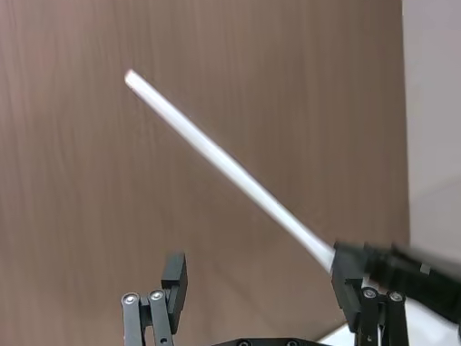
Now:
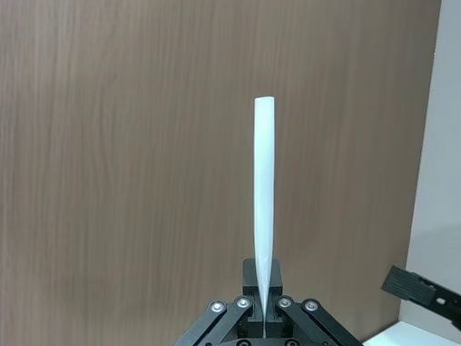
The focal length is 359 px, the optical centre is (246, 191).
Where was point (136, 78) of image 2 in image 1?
[87, 99]
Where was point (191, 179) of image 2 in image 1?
[158, 178]
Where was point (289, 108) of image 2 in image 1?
[246, 96]
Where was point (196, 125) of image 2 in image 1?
[153, 130]
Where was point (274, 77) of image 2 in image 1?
[224, 71]
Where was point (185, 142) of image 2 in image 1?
[145, 146]
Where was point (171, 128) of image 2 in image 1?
[129, 137]
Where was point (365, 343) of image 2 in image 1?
hidden
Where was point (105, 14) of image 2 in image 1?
[46, 50]
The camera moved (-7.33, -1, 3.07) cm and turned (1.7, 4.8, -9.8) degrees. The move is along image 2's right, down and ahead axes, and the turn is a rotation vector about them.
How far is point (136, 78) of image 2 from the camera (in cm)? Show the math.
Same point in image 1: (87, 99)
Lens distortion: small
With the camera's turn undone = (87, 99) rotated by (-1.7, -4.8, 9.8) degrees = (69, 78)
Shift in x = 69 - 136 = -67 px
Pixels from centre = 69 - 246 = -177 px
Depth = (focal length * move right - pixels from centre * move ahead) / shift = (359 * (-7.33) - (-177) * 3.07) / (-67) = (-2631.47 - (-543.39)) / (-67) = -2088.08 / (-67) = 31.2 cm
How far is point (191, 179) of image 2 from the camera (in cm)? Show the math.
Same point in image 1: (158, 178)
Lens distortion: small
With the camera's turn undone = (158, 178) rotated by (-1.7, -4.8, 9.8) degrees = (128, 171)
Shift in x = 128 - 191 = -63 px
Pixels from centre = 128 - 246 = -118 px
Depth = (focal length * move right - pixels from centre * move ahead) / shift = (359 * (-7.33) - (-118) * 3.07) / (-63) = (-2631.47 - (-362.26)) / (-63) = -2269.21 / (-63) = 36.0 cm
